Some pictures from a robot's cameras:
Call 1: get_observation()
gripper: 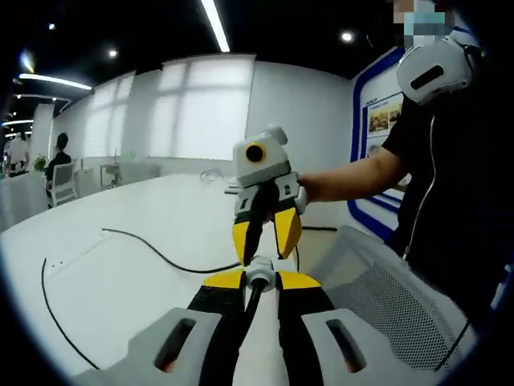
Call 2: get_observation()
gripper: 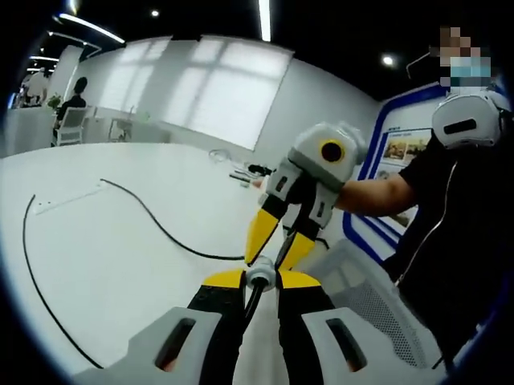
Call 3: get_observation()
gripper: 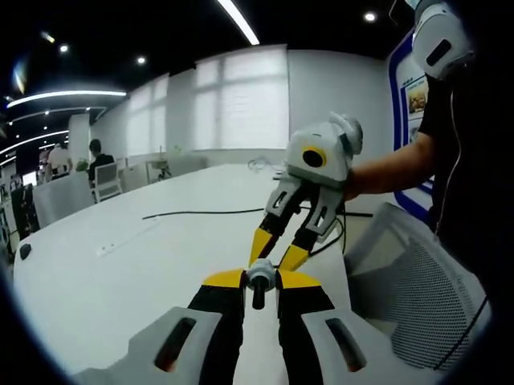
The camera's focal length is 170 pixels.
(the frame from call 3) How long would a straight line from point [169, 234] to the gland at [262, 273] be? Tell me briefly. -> Roughly 45 centimetres.
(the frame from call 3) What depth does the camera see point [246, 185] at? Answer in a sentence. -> The depth is 104 centimetres.
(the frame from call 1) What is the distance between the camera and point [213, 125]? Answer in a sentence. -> I'd say 240 centimetres.
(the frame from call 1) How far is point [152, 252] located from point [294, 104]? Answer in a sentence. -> It's about 260 centimetres.
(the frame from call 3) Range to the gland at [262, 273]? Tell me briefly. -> Maybe 11 centimetres.
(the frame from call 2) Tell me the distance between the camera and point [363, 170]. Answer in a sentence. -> It's about 228 centimetres away.
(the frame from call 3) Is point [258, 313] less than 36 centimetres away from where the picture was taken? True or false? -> True.
